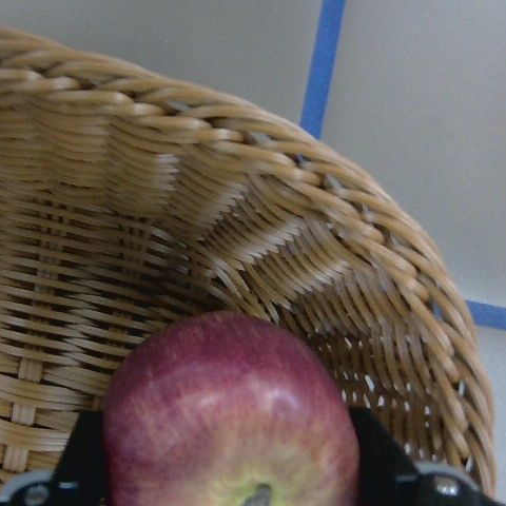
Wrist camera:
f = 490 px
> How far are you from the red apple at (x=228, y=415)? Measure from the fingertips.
0.040 metres
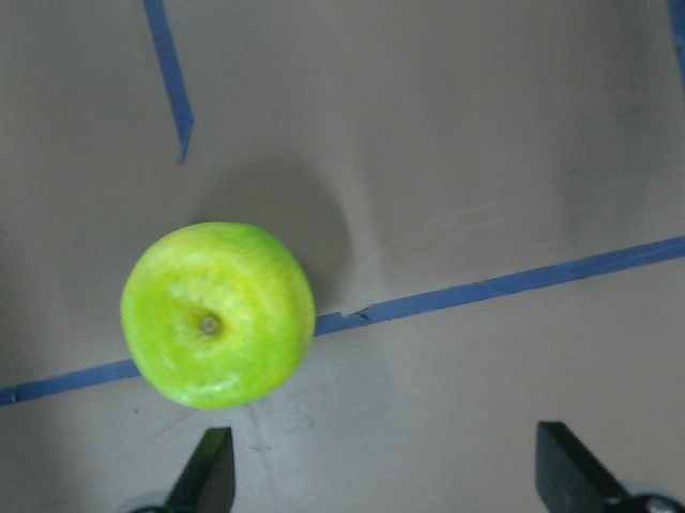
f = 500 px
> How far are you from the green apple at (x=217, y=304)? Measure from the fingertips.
0.085 metres
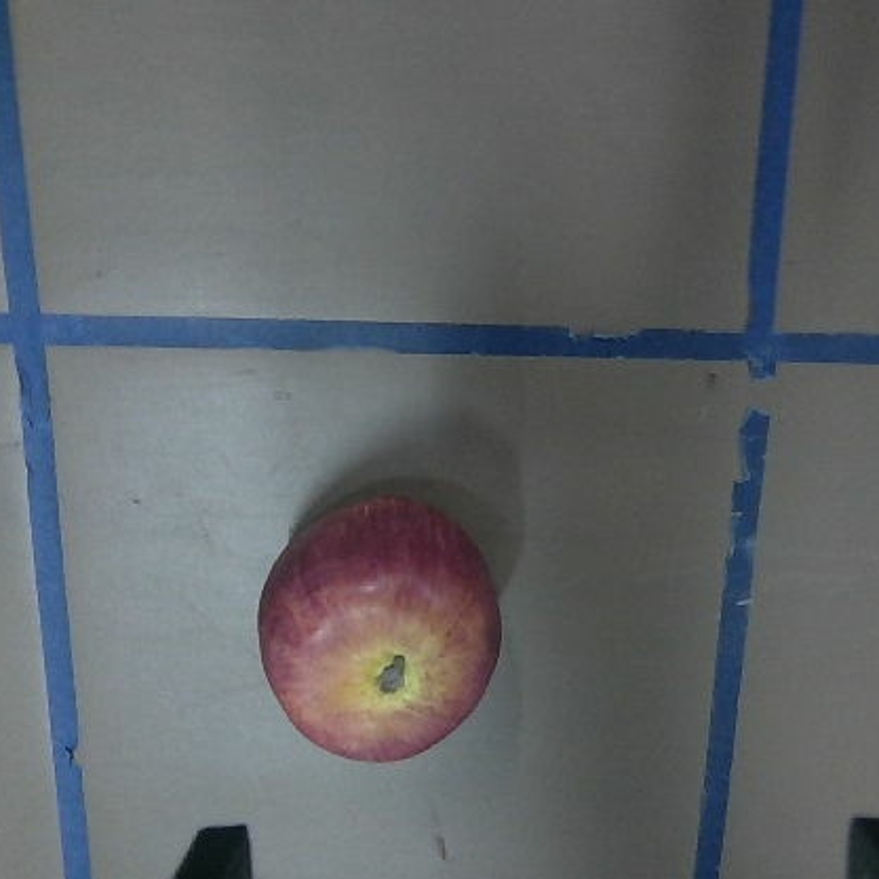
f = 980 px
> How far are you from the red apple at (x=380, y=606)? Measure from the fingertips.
0.126 metres
